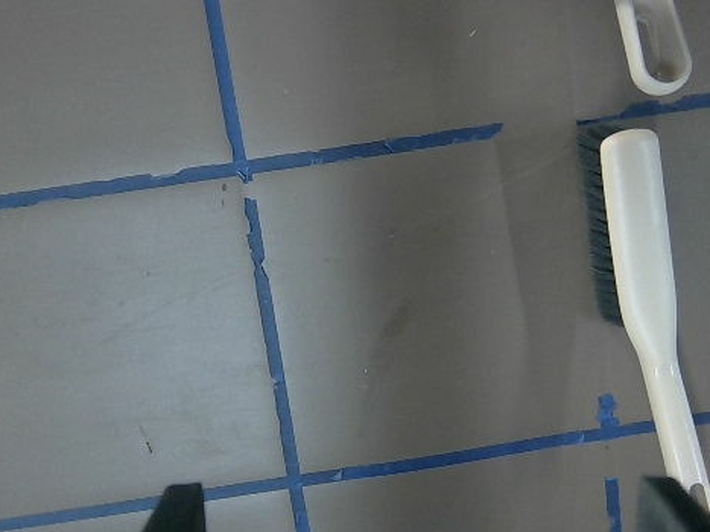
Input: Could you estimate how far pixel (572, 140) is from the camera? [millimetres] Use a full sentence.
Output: Measured from the camera, pixel (572, 140) is 494 mm away.
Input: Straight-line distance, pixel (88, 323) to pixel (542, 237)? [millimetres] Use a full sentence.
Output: In the real scene, pixel (88, 323) and pixel (542, 237) are separated by 331 mm, point to point.
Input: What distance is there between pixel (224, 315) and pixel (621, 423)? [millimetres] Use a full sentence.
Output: Measured point to point, pixel (224, 315) and pixel (621, 423) are 309 mm apart.
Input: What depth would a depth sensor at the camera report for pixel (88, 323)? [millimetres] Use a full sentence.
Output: Pixel (88, 323) lies at roughly 508 mm from the camera.
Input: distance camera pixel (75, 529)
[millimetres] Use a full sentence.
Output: From the viewpoint of this photo, pixel (75, 529) is 539 mm away.
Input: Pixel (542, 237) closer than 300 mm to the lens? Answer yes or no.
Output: No
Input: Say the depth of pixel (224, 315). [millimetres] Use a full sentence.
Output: From the look of it, pixel (224, 315) is 510 mm from the camera.
